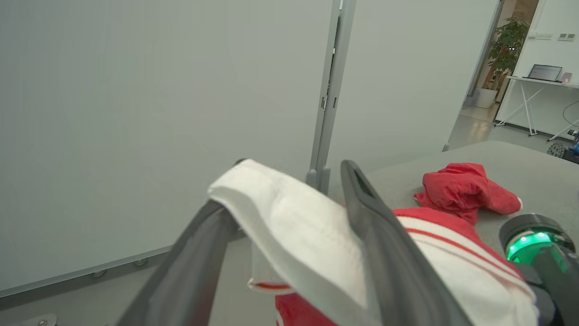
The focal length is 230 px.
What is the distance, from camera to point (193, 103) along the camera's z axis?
529 mm

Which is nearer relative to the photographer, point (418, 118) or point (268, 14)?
point (268, 14)

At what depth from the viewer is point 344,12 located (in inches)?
25.29

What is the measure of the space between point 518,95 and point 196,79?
429.2 cm

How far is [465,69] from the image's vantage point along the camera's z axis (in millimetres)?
1103

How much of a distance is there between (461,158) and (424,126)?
1.473 feet

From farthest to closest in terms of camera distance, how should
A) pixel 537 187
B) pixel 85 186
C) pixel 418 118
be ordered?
pixel 418 118 → pixel 537 187 → pixel 85 186

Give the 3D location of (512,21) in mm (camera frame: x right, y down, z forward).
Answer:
(3603, -2277, 3392)

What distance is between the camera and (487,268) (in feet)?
0.334

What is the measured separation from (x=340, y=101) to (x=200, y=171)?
0.502 m

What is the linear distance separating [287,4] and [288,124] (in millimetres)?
315

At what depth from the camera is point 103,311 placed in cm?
53.9

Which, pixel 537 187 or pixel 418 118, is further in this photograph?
pixel 418 118

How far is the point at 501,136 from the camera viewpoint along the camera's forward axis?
2812 millimetres

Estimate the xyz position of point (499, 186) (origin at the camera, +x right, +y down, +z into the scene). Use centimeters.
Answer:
(40.4, 4.6, 42.8)

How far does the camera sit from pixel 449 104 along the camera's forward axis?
1161mm

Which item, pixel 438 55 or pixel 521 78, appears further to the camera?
pixel 521 78

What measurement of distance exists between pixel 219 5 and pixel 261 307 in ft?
2.401

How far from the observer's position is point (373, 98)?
84.9 cm

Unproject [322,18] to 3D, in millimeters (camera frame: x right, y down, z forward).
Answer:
(92, -399, 609)

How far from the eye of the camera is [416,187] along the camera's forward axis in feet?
1.749

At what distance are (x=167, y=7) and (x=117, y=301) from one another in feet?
2.304

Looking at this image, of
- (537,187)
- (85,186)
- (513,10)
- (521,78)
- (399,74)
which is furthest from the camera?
(513,10)
